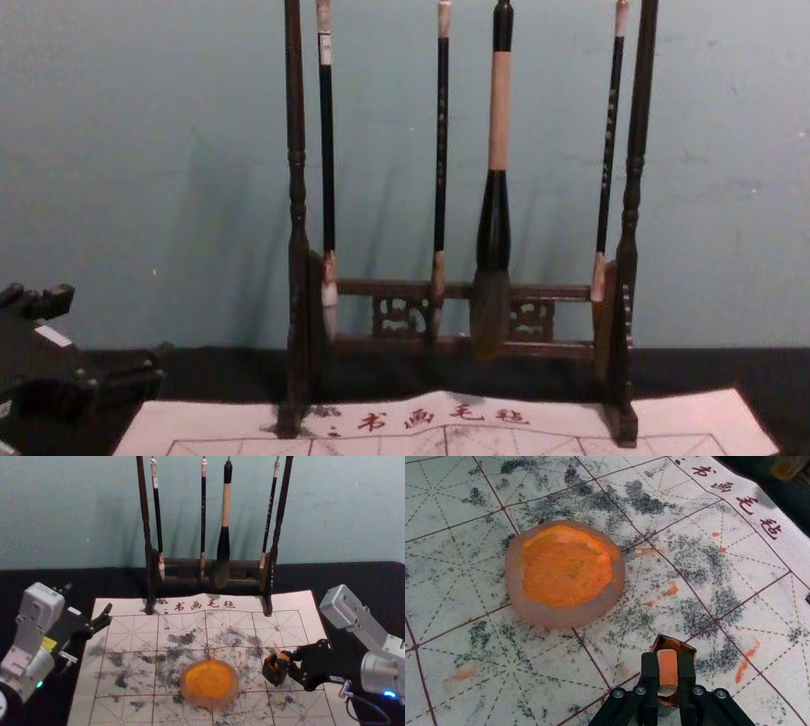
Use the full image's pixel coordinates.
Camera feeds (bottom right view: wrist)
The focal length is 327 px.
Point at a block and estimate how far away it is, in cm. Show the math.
Pixel: (669, 668)
Edges: (667, 649), (668, 696)
Size in pixels = √((668 - 667)² + (696 - 649)²) = 47 px
Actual size ≈ 2.2 cm
Distance = focal length × actual size / size in pixels = 327 × 2.2 / 47 = 15.3 cm
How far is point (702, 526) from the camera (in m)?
0.317
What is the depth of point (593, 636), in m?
0.244
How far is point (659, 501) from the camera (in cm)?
34.4
